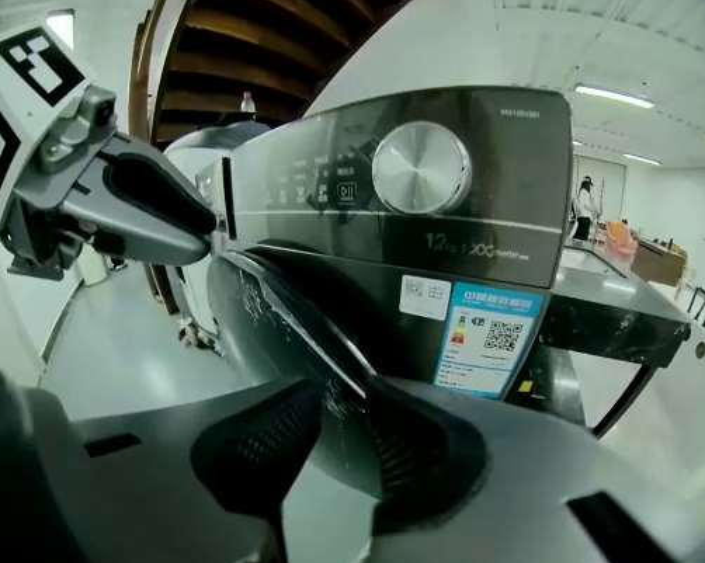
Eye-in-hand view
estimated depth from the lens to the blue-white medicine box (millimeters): Not in view.
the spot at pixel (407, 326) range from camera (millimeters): 187
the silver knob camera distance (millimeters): 128
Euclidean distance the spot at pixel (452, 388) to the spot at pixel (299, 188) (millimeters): 249
